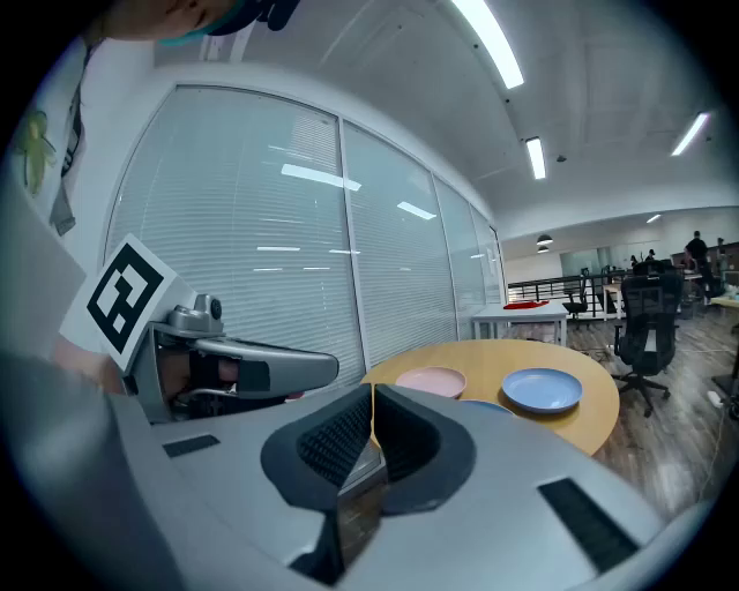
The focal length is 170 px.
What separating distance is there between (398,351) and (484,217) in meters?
3.378

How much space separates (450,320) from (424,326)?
436 mm

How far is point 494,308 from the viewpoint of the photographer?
7.030 feet

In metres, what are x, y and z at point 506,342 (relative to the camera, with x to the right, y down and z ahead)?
(0.782, 0.259, 0.854)

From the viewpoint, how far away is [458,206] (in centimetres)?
206.0

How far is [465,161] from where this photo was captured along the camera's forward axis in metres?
2.826

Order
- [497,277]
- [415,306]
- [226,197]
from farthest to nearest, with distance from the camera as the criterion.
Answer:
[497,277] > [415,306] > [226,197]

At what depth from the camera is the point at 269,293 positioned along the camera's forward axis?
0.647m

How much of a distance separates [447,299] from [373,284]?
877 mm

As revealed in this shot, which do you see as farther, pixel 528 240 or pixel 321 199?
pixel 528 240

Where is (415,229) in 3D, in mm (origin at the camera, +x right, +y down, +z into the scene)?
(343, -542, 1306)

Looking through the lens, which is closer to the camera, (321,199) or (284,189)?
(284,189)

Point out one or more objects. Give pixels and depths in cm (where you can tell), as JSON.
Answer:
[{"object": "pink plate", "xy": [430, 380], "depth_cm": 62.4}, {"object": "blue plate", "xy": [543, 389]}]

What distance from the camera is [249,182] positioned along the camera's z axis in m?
0.603

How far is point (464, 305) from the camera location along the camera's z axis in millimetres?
1782

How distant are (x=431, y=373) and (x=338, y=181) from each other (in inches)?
43.24

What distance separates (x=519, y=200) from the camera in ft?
10.473

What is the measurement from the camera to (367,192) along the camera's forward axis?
102.6cm
